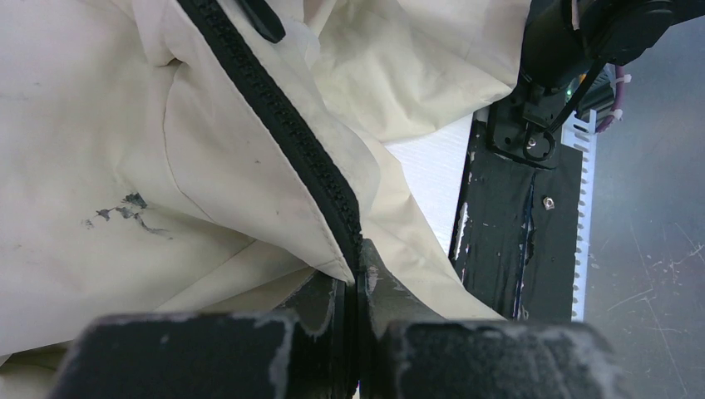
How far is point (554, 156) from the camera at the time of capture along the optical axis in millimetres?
314

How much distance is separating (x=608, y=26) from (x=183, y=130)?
0.261 metres

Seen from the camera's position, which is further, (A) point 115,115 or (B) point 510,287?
(B) point 510,287

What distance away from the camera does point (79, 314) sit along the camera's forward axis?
157 millimetres

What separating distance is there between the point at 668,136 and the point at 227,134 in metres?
0.448

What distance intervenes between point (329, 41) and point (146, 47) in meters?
0.137

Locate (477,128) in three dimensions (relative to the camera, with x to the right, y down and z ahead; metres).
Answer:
(0.102, -0.062, 0.307)

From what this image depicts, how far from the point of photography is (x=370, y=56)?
0.260 m

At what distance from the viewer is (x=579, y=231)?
1.033 feet

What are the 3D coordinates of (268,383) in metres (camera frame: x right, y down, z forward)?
(-0.008, 0.015, 0.030)

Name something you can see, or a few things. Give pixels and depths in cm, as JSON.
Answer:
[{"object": "dark zipper", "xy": [275, 125], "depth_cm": 10.2}]

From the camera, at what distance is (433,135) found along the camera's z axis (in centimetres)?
29.4

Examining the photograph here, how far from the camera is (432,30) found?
0.939 feet

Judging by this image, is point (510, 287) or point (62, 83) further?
point (510, 287)

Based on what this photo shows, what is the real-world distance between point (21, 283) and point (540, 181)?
0.344 metres

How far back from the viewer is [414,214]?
0.255 m

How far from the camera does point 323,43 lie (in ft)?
0.852
